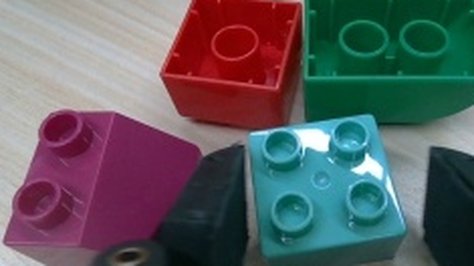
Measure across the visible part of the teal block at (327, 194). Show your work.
Actual span ≈ 3.1 cm
Endpoints: (257, 206), (393, 183)
Span in the image = √((393 - 257)² + (206 - 183)²) = 138 px
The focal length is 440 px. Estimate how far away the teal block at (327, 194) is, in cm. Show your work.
Distance from the camera = focal length × actual span / span in the image = 440 × 3.1 / 138 = 9.9 cm
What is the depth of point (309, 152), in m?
0.103
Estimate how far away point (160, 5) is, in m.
0.159
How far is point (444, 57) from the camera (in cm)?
11.5
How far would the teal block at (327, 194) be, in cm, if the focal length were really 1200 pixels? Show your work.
Distance from the camera = focal length × actual span / span in the image = 1200 × 3.1 / 138 = 27.0 cm
